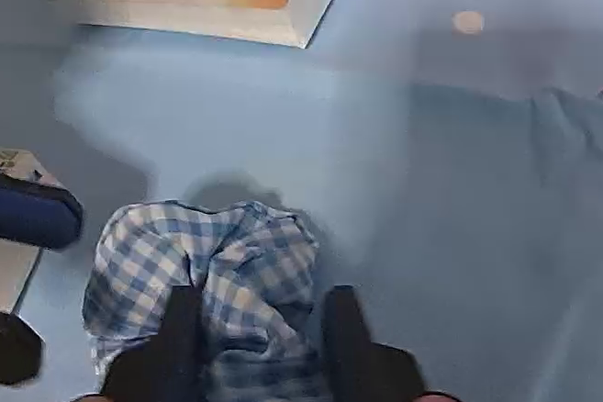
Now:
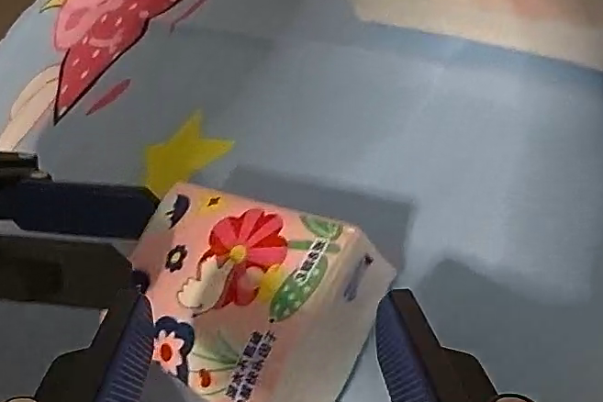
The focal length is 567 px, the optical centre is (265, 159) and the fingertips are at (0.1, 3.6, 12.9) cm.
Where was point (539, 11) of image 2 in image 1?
out of view
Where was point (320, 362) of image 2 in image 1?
[5, 261]
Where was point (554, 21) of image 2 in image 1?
[169, 5]
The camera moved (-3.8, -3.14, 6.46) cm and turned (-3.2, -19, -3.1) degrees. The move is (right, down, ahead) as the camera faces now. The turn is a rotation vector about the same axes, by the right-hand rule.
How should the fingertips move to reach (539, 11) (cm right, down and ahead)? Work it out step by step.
In image 1: out of view, so can't triangulate
Depth by eye ≈ 12.5 cm
Right of the camera ≈ 6.8 cm
Down from the camera ≈ -3.7 cm
Offset = (right, down, depth) − fingertips = (6.8, -3.7, 12.5) − (0.1, 3.6, 12.9) = (6.7, -7.3, -0.4) cm
Between the fingers? no
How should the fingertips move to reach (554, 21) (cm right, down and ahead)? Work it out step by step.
In image 1: (169, 5)
Lens distortion: too large to triangulate
Depth by eye ≈ 12.4 cm
Right of the camera ≈ 7.1 cm
Down from the camera ≈ -3.4 cm
Offset = (right, down, depth) − fingertips = (7.1, -3.4, 12.4) − (0.1, 3.6, 12.9) = (7.0, -7.0, -0.5) cm
Between the fingers? no
